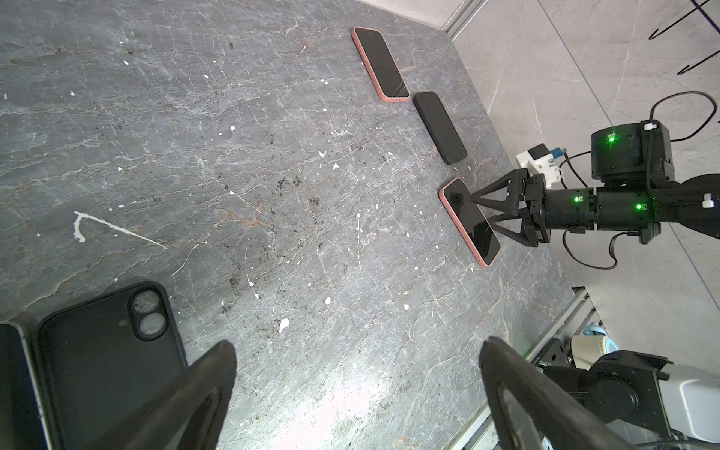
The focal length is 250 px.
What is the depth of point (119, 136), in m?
0.241
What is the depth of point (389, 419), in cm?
27.5
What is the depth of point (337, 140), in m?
0.373
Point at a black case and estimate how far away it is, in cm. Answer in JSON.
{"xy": [103, 369], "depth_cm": 18.5}
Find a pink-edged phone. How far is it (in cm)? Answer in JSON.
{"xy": [381, 66], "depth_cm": 47.4}
